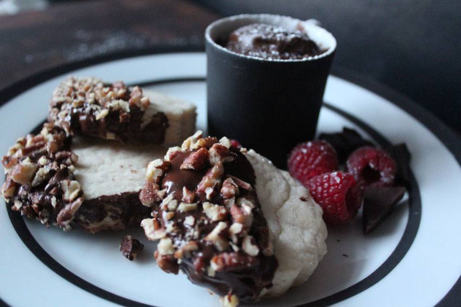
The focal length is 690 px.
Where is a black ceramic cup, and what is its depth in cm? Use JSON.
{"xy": [266, 89], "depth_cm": 29.6}
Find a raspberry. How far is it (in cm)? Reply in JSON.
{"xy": [336, 196], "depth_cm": 27.8}
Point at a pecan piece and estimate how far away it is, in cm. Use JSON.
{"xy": [232, 261], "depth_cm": 22.9}
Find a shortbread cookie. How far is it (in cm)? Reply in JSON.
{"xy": [119, 112], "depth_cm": 28.3}
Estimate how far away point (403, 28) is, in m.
0.404
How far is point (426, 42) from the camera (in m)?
0.395
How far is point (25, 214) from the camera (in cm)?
27.0
